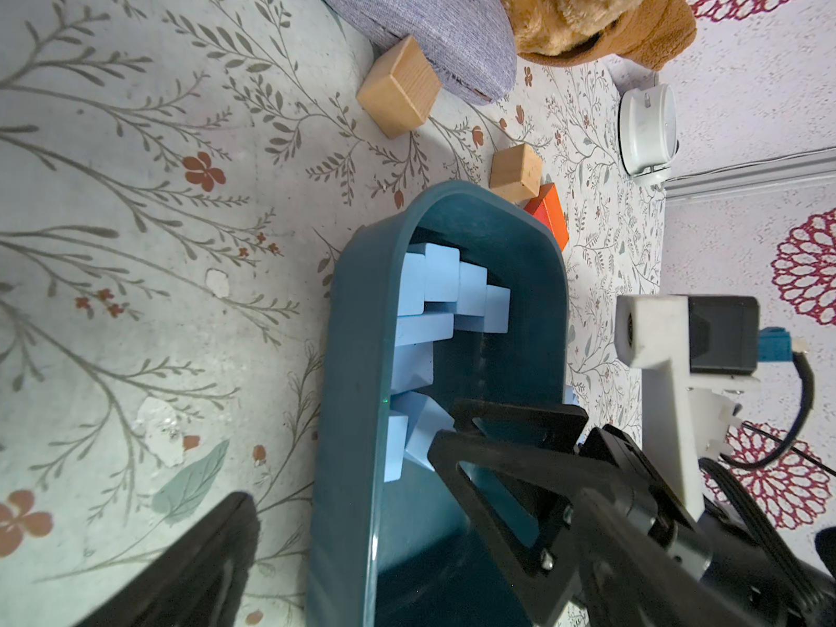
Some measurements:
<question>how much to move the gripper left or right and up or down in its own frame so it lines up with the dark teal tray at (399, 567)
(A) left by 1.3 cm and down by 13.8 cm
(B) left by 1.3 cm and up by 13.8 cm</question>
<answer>A</answer>
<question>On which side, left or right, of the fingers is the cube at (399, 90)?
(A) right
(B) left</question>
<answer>B</answer>
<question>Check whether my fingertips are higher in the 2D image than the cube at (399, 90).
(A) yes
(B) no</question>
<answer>B</answer>
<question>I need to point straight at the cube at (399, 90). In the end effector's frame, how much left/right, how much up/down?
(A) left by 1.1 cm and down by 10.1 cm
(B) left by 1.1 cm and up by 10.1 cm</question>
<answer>B</answer>
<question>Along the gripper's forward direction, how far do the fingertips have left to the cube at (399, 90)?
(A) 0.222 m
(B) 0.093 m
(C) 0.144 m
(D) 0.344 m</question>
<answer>C</answer>
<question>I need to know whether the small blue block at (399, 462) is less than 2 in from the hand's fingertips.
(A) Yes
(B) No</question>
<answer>B</answer>
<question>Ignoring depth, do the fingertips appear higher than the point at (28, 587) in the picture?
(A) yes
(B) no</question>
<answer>A</answer>
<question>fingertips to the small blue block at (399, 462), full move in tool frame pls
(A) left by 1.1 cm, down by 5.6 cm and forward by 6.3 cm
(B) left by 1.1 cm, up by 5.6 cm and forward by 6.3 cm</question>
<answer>A</answer>
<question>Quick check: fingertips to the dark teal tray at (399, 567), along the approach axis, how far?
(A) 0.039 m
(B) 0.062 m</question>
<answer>B</answer>
